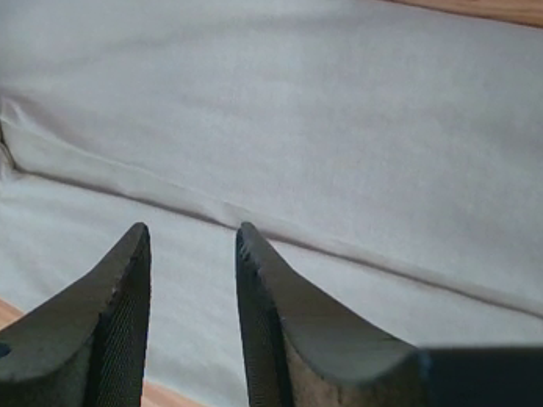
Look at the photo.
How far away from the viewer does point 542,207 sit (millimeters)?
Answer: That's 239 mm.
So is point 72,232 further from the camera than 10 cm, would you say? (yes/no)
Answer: Yes
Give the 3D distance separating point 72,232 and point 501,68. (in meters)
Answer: It's about 0.250 m.
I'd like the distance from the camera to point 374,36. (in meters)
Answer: I'd estimate 0.249 m.
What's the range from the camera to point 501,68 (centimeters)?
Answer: I'd say 23.2 cm.
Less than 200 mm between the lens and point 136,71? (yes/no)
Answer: No
